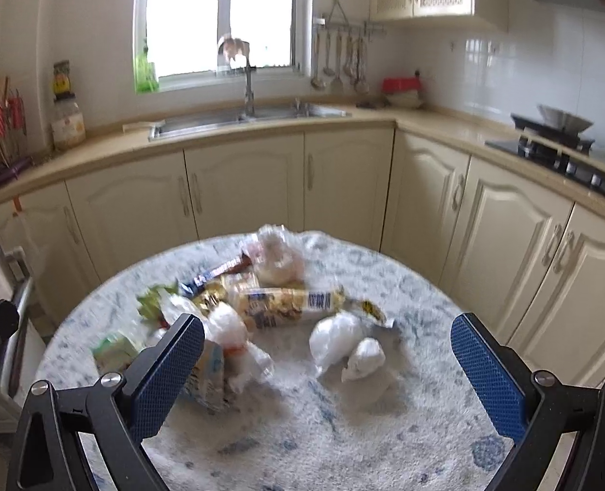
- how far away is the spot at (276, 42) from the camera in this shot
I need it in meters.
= 1.315
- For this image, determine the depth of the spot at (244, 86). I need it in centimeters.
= 124.5
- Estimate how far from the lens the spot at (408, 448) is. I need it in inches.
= 7.7
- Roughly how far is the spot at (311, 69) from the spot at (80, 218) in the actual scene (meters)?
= 1.262
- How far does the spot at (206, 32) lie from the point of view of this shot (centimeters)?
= 113.2
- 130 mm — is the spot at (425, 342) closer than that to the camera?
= No
